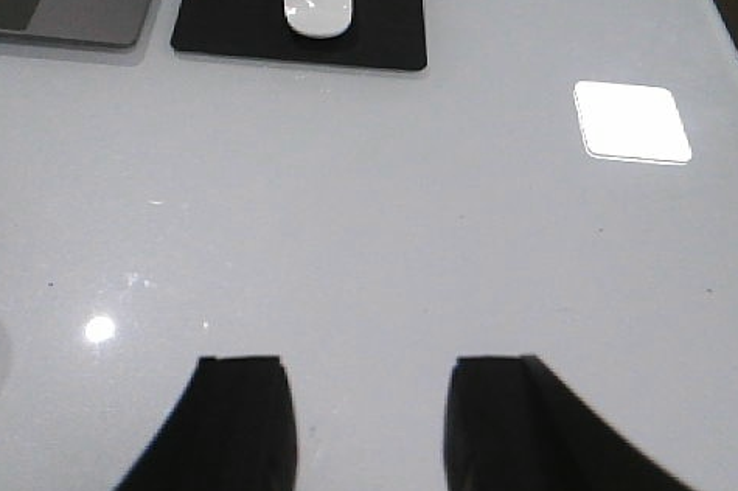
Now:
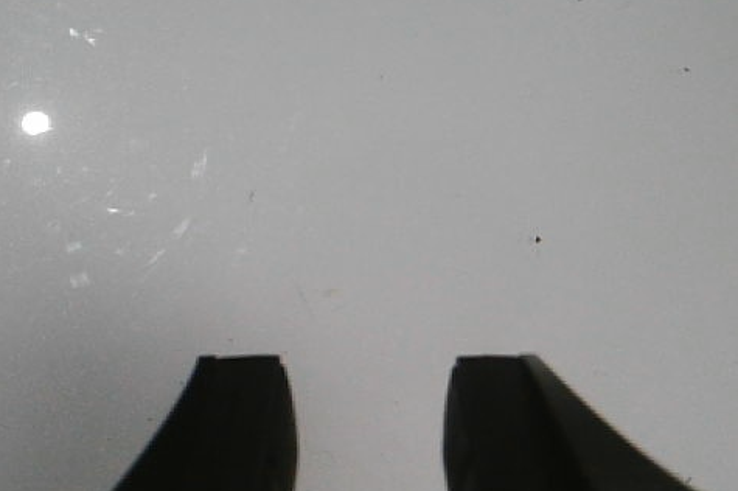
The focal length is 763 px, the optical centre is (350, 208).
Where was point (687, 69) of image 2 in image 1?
[730, 244]
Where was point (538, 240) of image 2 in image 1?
hidden
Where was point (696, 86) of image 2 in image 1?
out of view
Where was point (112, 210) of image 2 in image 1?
hidden
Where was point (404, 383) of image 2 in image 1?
out of view
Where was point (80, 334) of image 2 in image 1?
out of view
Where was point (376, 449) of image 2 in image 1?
out of view
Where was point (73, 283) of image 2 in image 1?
out of view
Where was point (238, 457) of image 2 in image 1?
on the gripper
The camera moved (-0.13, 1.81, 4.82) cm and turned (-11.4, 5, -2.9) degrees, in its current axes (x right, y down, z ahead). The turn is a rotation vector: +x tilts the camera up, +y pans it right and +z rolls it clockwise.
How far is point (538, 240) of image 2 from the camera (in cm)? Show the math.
Same point in image 1: hidden, so can't triangulate
Depth ≈ 39.9 cm
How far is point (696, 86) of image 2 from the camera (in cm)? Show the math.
Same point in image 1: out of view, so can't triangulate
Depth ≈ 46.4 cm
